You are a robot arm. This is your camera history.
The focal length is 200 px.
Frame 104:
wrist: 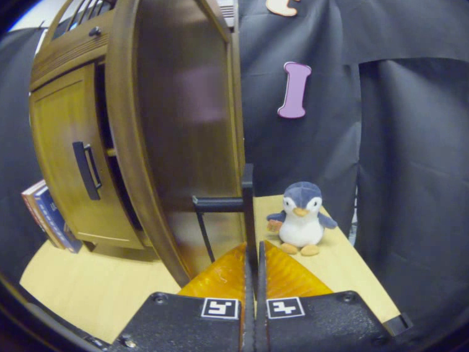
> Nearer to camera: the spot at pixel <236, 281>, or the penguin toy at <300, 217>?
the spot at pixel <236, 281>
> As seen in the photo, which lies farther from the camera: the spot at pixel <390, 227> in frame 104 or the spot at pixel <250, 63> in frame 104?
the spot at pixel <250, 63> in frame 104
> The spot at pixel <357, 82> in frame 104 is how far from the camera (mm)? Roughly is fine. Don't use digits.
seven hundred fifty-nine millimetres
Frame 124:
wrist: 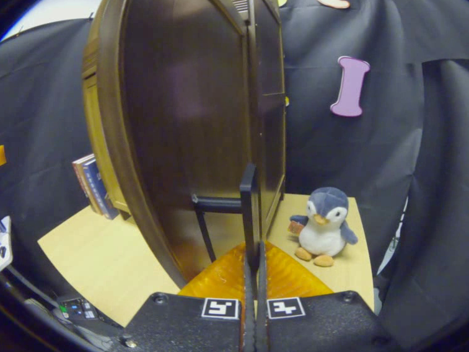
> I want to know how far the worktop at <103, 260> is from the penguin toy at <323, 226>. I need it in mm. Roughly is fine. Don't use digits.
six hundred eighty millimetres
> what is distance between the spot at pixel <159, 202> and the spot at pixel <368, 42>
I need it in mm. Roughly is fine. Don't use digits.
nine hundred ninety-two millimetres
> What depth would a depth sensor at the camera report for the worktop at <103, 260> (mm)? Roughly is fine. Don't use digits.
four hundred ninety-two millimetres
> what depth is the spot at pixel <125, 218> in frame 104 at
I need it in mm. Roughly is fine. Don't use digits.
four hundred twenty-nine millimetres
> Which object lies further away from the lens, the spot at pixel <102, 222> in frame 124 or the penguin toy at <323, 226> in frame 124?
the spot at pixel <102, 222> in frame 124
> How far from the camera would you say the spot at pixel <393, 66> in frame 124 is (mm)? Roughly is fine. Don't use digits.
five hundred fifteen millimetres
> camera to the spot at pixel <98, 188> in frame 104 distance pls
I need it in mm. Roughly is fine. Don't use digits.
three hundred sixty-six millimetres
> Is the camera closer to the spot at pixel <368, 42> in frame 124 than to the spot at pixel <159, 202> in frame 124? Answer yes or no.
no
